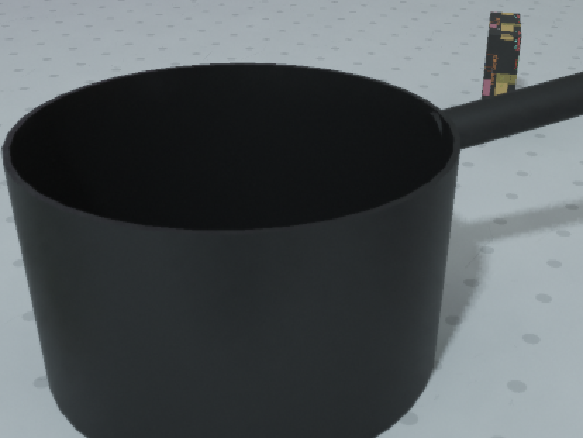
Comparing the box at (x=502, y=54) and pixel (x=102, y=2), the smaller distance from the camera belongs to the box at (x=502, y=54).
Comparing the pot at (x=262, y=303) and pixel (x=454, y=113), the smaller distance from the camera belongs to the pot at (x=262, y=303).
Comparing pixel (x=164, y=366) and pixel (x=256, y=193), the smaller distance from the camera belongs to pixel (x=164, y=366).
